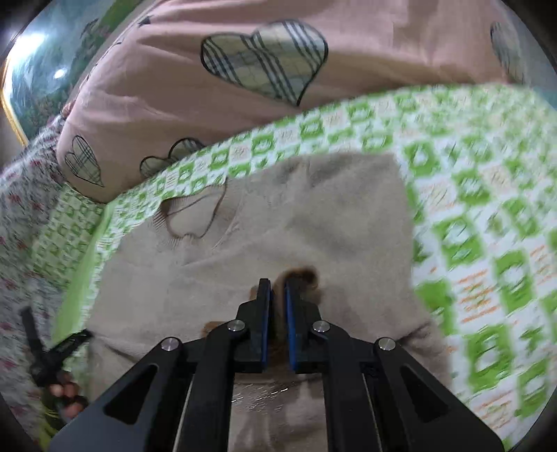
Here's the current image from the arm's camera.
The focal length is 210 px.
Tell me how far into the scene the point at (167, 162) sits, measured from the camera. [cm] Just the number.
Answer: 41.3
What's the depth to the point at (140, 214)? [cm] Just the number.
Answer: 38.3
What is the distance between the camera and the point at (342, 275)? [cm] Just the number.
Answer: 14.8
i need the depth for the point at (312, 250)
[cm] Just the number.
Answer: 17.6
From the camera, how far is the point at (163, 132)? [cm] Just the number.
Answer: 35.3
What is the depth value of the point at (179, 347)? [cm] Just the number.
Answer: 6.4
